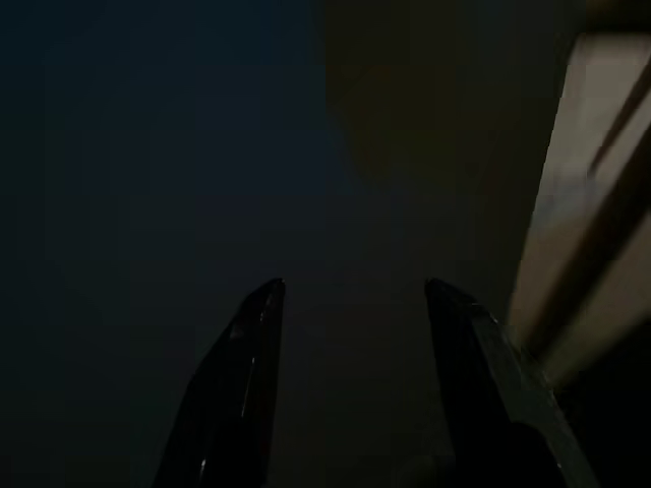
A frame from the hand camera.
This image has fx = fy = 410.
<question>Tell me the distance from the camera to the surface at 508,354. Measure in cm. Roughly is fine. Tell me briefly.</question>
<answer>Around 8 centimeters.</answer>
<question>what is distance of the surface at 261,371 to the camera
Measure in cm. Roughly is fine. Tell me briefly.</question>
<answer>The depth is 8 centimeters.</answer>
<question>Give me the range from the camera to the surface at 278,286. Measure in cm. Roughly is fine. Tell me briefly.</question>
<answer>Somewhere near 11 centimeters.</answer>
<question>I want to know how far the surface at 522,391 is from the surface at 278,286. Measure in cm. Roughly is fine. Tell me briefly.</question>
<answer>I'd say 6 centimeters.</answer>
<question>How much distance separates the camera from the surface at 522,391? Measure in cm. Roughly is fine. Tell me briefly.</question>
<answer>The surface at 522,391 sits about 7 centimeters away.</answer>
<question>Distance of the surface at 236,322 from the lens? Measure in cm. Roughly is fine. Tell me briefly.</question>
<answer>It's about 9 centimeters away.</answer>
